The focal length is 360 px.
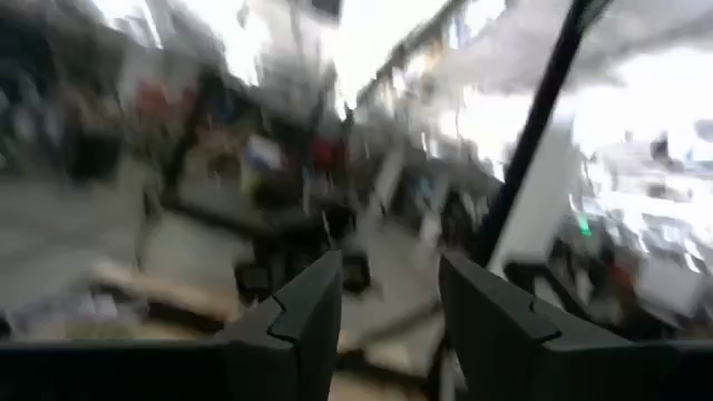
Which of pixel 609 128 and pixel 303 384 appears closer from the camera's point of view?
pixel 303 384

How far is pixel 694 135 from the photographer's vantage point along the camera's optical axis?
2.673 m

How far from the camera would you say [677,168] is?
2.699 m

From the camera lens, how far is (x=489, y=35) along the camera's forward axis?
127.42 inches

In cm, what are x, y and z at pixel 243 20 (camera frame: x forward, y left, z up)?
(359.8, 116.8, 184.8)

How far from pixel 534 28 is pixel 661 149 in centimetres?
143.4

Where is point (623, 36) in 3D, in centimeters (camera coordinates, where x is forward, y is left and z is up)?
(272.0, -201.0, 128.4)

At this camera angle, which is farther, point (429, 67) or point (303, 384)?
point (429, 67)

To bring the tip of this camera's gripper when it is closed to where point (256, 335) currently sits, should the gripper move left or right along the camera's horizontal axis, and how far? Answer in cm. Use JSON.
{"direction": "left", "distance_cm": 2.7}

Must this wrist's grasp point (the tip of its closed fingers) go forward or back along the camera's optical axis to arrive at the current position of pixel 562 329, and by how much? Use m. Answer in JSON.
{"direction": "back", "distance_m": 0.049}

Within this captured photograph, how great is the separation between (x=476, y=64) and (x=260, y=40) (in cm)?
213.6

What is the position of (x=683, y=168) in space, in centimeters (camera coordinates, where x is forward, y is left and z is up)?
(268.7, -243.8, 27.0)

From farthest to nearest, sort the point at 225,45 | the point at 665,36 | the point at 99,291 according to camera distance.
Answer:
the point at 225,45, the point at 665,36, the point at 99,291

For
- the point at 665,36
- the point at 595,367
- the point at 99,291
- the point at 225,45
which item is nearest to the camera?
the point at 595,367

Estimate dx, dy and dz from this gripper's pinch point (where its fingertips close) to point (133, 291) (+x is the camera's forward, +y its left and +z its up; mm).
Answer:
(532, 416, -136)

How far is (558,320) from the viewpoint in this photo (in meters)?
0.064

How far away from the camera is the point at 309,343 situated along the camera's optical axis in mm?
63

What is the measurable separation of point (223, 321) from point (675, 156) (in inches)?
134.30

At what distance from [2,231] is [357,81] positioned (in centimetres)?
286.4

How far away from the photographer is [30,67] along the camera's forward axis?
2.882 metres

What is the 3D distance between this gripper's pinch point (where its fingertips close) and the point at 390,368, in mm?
683

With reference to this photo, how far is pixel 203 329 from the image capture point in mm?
609

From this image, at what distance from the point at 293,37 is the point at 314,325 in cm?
395.4

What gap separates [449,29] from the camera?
330.3 centimetres

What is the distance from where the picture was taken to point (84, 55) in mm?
3143

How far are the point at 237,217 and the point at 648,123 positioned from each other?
3209 millimetres

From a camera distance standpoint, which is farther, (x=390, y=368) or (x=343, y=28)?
(x=343, y=28)
